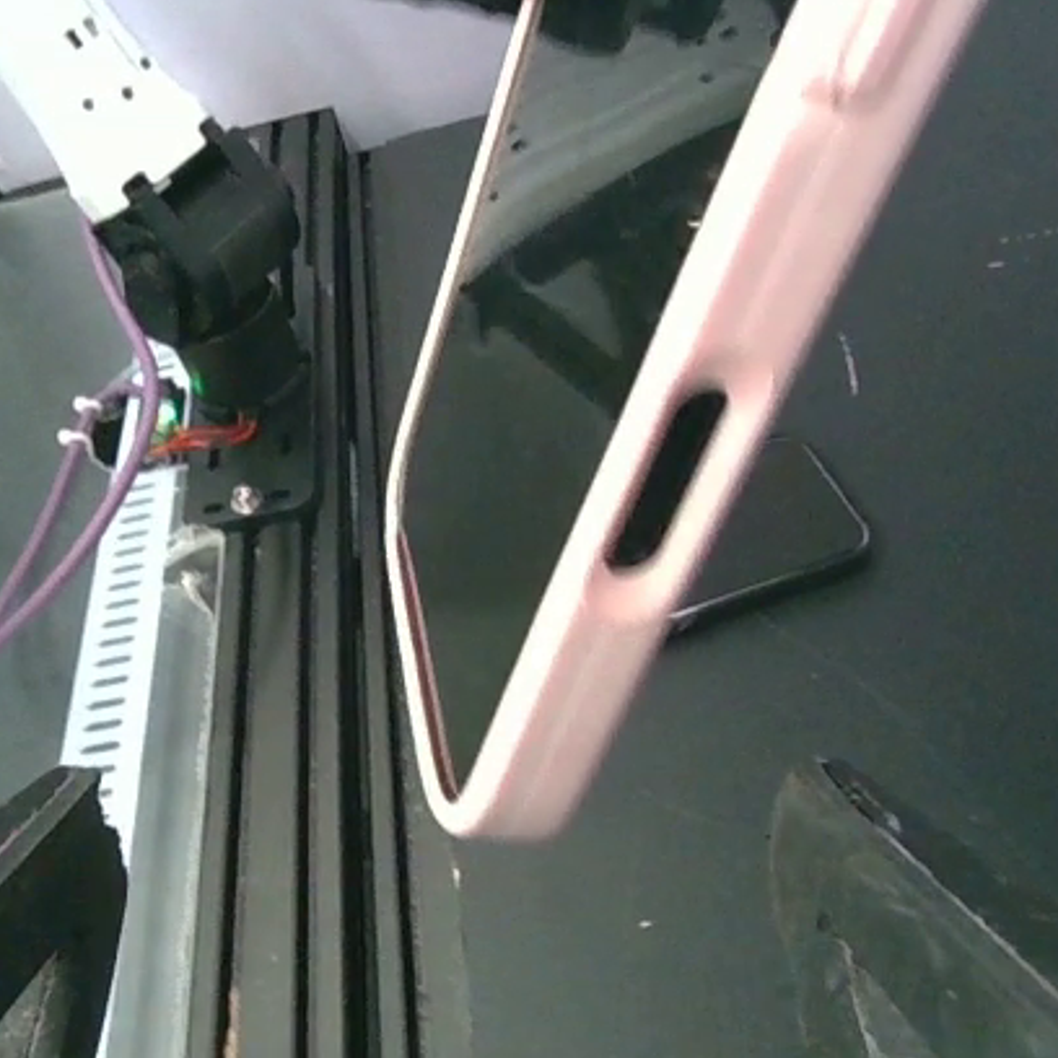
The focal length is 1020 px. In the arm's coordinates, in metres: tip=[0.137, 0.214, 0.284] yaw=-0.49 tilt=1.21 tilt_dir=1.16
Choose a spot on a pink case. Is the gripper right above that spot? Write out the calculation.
Pink case: pixel (740, 281)
Spot straight below the gripper: (464, 852)
Error right in the picture: about 0.031 m
Error up in the picture: about 0.021 m
Picture right, in the arm's axes = (cos(yaw), sin(yaw)) = (cos(-0.49), sin(-0.49)) = (0.882, -0.471)
Picture up, in the arm's axes = (-sin(yaw), cos(yaw)) = (0.471, 0.882)
Move = error right * picture right + error up * picture up = 0.031 * (0.882, -0.471) + 0.021 * (0.471, 0.882) = (0.037, 0.004) m
New position = tip + move = (0.137, 0.214) + (0.037, 0.004) = (0.174, 0.218) m
Distance to move = sqrt(0.037^2 + 0.004^2) = 0.037 m
Lined up (within 0.02 m)? 0.037 >= 0.02, so no
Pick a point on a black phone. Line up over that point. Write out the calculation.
Black phone: pixel (779, 553)
Spot straight below the gripper: (464, 852)
Error right in the picture: about 0.085 m
Error up in the picture: about 0.219 m
Picture right, in the arm's axes = (cos(yaw), sin(yaw)) = (cos(-0.49), sin(-0.49)) = (0.882, -0.471)
Picture up, in the arm's axes = (-sin(yaw), cos(yaw)) = (0.471, 0.882)
Move = error right * picture right + error up * picture up = 0.085 * (0.882, -0.471) + 0.219 * (0.471, 0.882) = (0.178, 0.153) m
New position = tip + move = (0.137, 0.214) + (0.178, 0.153) = (0.315, 0.367) m
Distance to move = sqrt(0.178^2 + 0.153^2) = 0.235 m
Lined up before the move (within 0.02 m)? 0.235 >= 0.02, so no
